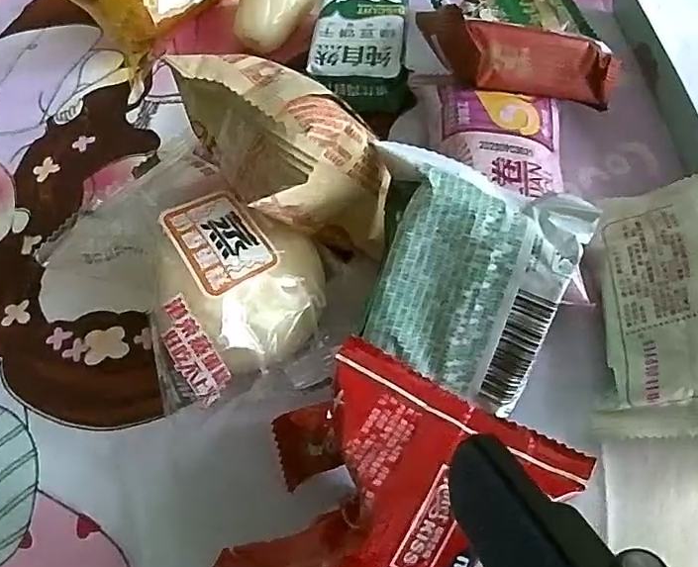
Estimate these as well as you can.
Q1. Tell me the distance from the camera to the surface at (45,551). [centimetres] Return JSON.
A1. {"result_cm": 16.5}

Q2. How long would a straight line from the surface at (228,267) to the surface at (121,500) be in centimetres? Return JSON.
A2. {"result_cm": 8.3}

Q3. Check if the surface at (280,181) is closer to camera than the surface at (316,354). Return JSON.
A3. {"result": true}

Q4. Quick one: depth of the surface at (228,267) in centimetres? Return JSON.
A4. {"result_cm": 17.2}

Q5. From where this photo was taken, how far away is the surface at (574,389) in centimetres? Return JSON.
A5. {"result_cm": 18.9}

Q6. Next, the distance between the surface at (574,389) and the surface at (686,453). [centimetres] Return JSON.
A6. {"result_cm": 4.7}

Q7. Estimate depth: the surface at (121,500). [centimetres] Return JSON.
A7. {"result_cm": 17.6}

